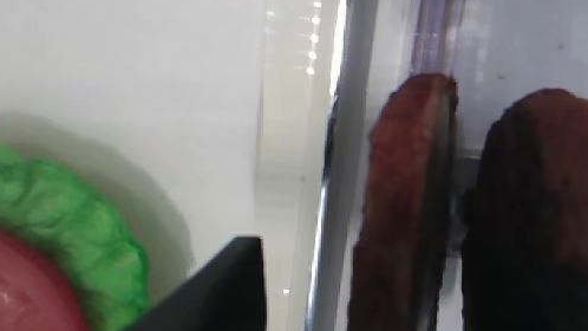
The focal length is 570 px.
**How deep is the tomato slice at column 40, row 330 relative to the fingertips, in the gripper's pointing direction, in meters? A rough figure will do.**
0.04 meters

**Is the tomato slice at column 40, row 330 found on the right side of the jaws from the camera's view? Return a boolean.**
false

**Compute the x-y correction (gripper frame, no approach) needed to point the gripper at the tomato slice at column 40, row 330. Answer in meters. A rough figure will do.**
left by 0.10 meters / down by 0.05 meters

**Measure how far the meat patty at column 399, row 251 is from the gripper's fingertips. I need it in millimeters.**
17 millimeters

